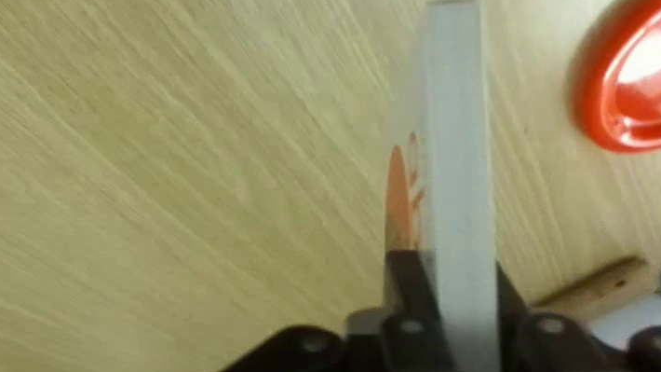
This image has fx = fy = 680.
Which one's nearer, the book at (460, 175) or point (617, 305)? The book at (460, 175)
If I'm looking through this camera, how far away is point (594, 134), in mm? Approx. 448 mm
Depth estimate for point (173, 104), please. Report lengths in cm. Approx. 36 cm
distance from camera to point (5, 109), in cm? Approx. 33 cm
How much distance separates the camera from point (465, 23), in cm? Approx. 14 cm
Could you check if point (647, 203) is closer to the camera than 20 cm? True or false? False
